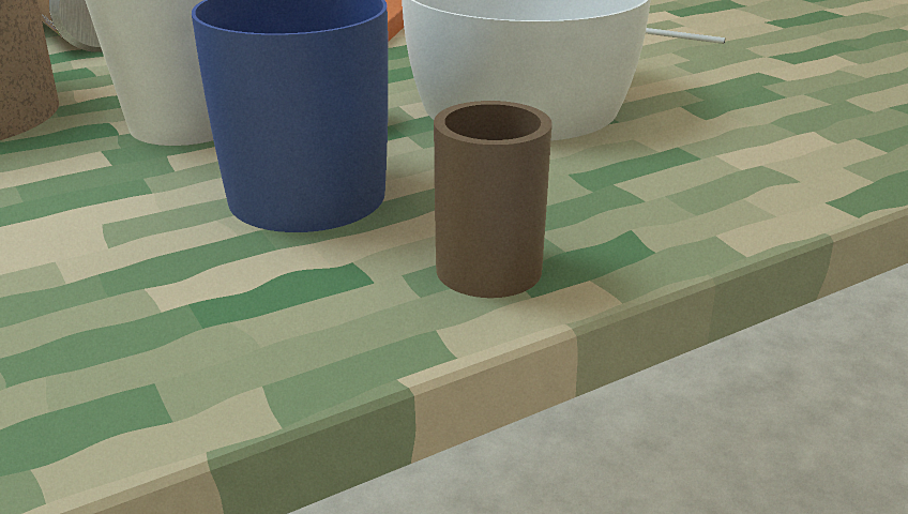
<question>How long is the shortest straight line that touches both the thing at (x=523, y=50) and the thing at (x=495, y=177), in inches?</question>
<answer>4 inches</answer>
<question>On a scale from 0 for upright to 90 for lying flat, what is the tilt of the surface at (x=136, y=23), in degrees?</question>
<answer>7°</answer>
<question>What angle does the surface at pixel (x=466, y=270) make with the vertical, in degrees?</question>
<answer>1°</answer>
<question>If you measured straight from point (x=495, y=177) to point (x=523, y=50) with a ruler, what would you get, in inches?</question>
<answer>5 inches</answer>
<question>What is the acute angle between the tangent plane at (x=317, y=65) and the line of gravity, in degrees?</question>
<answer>1°</answer>
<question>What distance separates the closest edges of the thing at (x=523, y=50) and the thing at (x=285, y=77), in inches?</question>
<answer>2 inches</answer>
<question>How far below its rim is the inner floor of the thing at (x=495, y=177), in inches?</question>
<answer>2 inches</answer>
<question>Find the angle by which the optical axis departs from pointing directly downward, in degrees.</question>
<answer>60°</answer>
